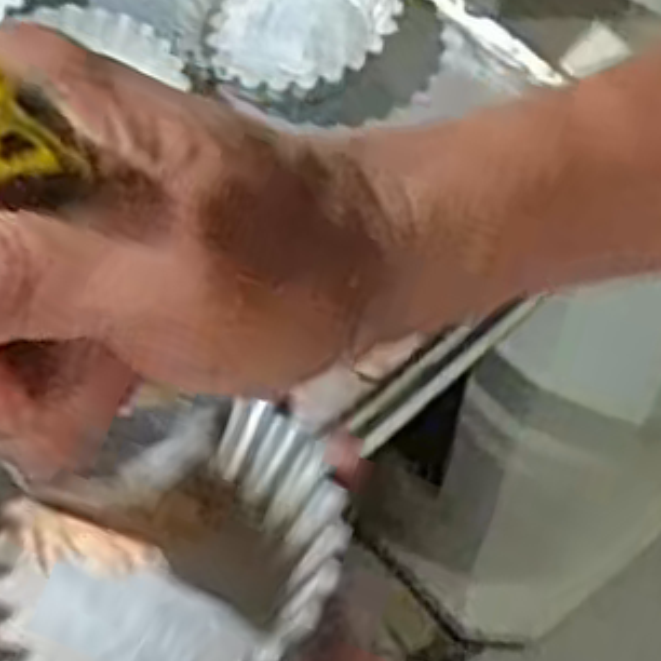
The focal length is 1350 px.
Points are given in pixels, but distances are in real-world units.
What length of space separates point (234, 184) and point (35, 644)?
0.132 m

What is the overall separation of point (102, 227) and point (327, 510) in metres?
0.123

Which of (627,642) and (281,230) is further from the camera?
(627,642)

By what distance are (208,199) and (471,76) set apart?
0.397 m

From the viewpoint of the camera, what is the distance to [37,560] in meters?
0.320

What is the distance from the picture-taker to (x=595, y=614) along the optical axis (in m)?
1.327

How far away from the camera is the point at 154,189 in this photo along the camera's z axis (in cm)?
21.9

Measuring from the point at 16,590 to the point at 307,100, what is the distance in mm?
312

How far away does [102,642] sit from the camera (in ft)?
1.000

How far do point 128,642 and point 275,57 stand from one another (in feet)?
1.166

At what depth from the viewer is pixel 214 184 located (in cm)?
22.2

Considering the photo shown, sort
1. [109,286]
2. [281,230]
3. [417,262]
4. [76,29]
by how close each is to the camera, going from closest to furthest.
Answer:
[109,286] < [281,230] < [417,262] < [76,29]

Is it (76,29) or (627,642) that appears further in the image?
(627,642)

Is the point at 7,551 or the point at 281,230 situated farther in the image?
the point at 7,551

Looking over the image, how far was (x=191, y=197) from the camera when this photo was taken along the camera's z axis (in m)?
0.218

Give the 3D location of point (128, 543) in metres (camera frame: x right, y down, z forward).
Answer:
(-0.049, 0.051, 0.326)

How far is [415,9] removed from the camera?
612mm

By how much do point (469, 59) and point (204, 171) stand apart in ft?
1.304

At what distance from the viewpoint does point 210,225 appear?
0.713ft

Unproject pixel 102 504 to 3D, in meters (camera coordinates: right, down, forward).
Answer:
(-0.056, 0.042, 0.327)

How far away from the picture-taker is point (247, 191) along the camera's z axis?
8.90 inches

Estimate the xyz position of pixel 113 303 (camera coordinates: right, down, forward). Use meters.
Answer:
(-0.034, -0.004, 0.211)

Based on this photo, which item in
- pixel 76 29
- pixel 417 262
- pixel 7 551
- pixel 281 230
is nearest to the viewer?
pixel 281 230
